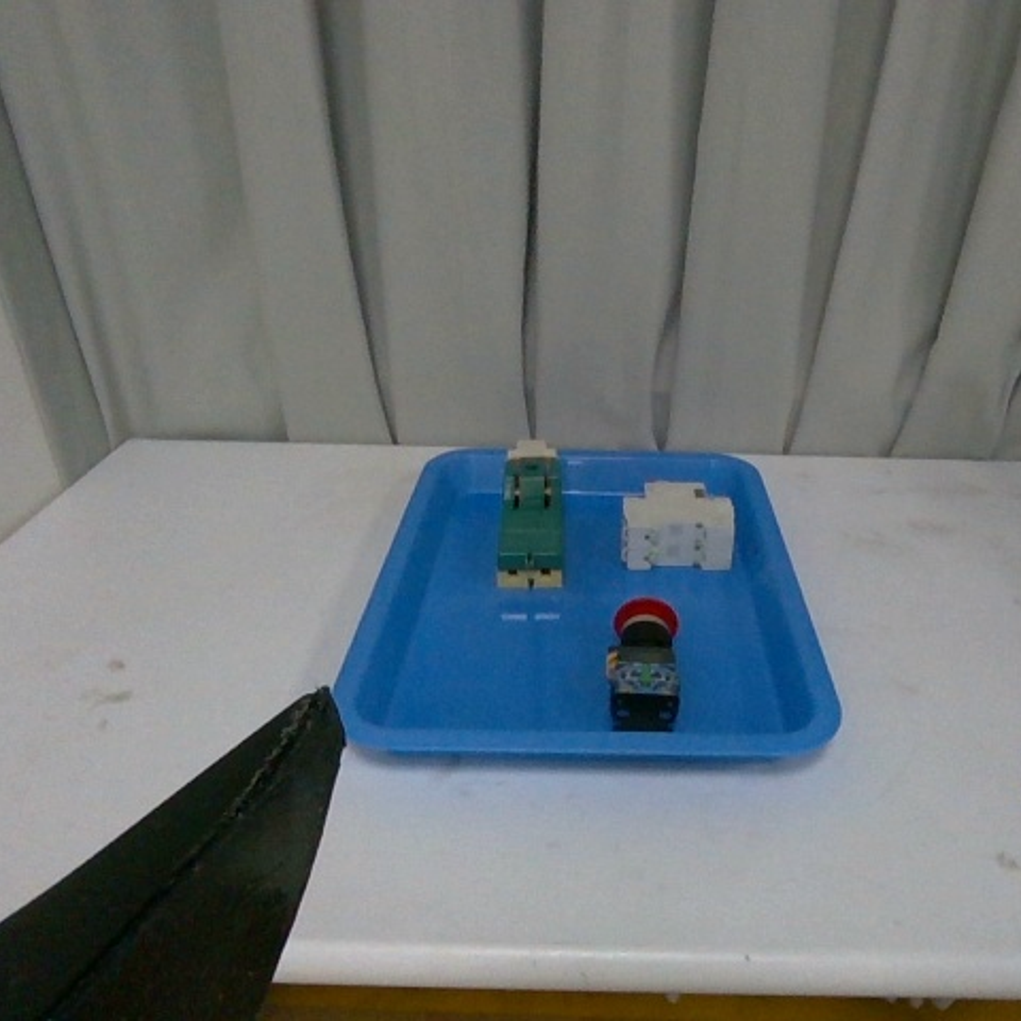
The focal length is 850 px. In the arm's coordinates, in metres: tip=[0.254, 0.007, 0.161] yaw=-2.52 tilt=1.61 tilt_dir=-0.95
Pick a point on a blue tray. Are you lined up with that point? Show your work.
Blue tray: pixel (428, 681)
Spot straight below the gripper: below the picture
Gap right in the picture ≈ -0.097 m
Gap up in the picture ≈ 0.307 m
Picture right, in the arm's axes = (cos(yaw), sin(yaw)) = (cos(-2.52), sin(-2.52)) = (-0.813, -0.582)
Picture up, in the arm's axes = (-sin(yaw), cos(yaw)) = (0.582, -0.813)
Move = gap right × picture right + gap up × picture up = -0.097 × (-0.813, -0.582) + 0.307 × (0.582, -0.813) = (0.258, -0.193) m
Goal = tip + move = (0.254, 0.007) + (0.258, -0.193) = (0.512, -0.186) m
Distance to move = √(0.258² + (-0.193)²) = 0.322 m
Lined up (within 0.02 m)? 0.322 ≥ 0.02, so no
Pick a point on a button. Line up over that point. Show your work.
Button: pixel (643, 666)
Spot straight below the gripper: below the picture
Gap right in the picture ≈ 0.022 m
Gap up in the picture ≈ 0.282 m
Picture right, in the arm's axes = (cos(yaw), sin(yaw)) = (cos(-2.52), sin(-2.52)) = (-0.813, -0.582)
Picture up, in the arm's axes = (-sin(yaw), cos(yaw)) = (0.582, -0.813)
Move = gap right × picture right + gap up × picture up = 0.022 × (-0.813, -0.582) + 0.282 × (0.582, -0.813) = (0.146, -0.242) m
Goal = tip + move = (0.254, 0.007) + (0.146, -0.242) = (0.400, -0.235) m
Distance to move = √(0.146² + (-0.242)²) = 0.283 m
Already lined up (within 0.02 m)? 0.283 ≥ 0.02, so no
